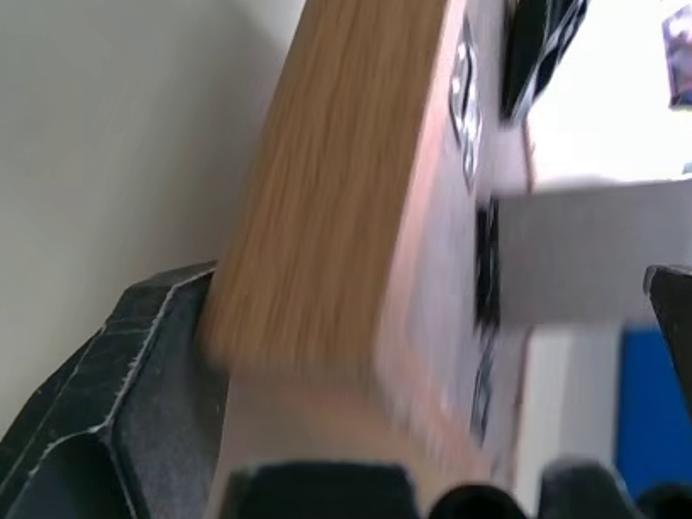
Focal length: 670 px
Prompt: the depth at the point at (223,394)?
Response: 86 mm

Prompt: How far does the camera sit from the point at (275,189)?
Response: 83 mm

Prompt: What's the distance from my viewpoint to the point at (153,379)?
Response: 69 mm

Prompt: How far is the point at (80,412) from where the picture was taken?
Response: 62 mm

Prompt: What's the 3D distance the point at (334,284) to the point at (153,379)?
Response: 22 mm

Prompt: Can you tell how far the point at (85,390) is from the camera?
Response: 65 mm

